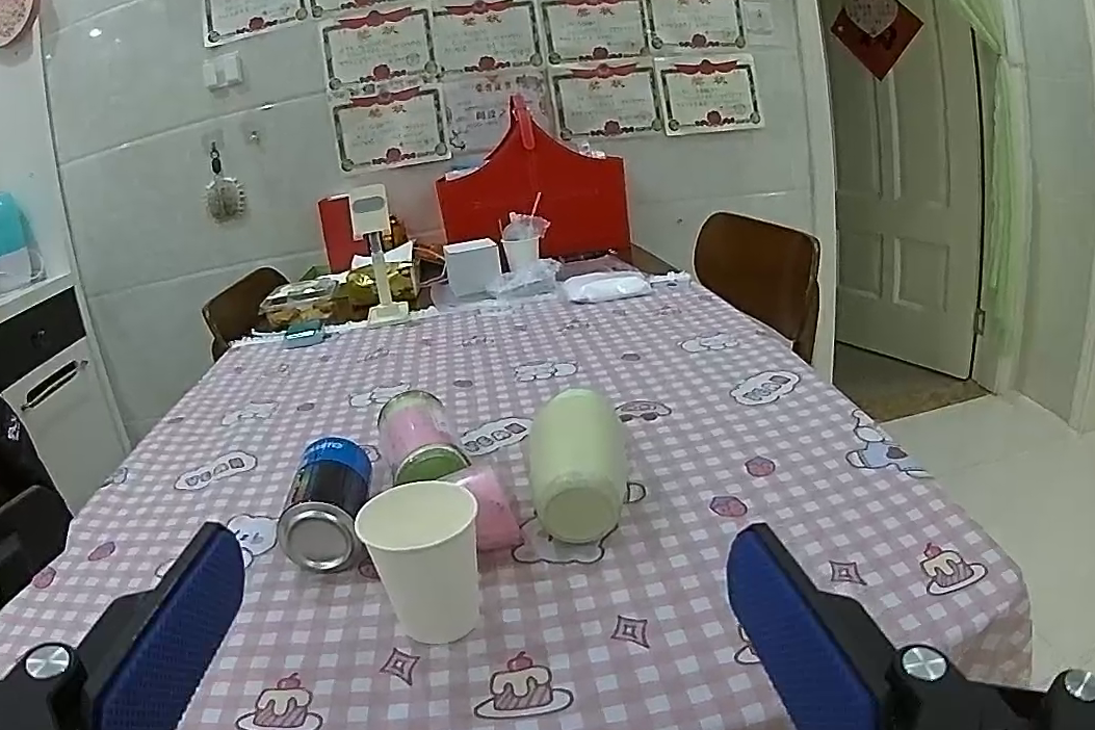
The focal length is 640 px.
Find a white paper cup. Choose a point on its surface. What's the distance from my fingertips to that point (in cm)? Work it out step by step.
Where the fingertips would meet: at (489, 530), depth ≈ 12.9 cm
White paper cup: at (413, 528), depth ≈ 36.7 cm
Forward = object depth − fingertip depth = 36.7 − 12.9 = 23.8 cm
Right of the fingertips ≈ -4.2 cm
Down from the fingertips ≈ 6.7 cm
Total distance = √(forward² + right² + down²) = √(23.8² + (-4.2)² + 6.7²) = 25.1 cm
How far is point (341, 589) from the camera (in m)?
0.445
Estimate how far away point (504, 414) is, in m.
0.693
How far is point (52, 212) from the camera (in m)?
1.493
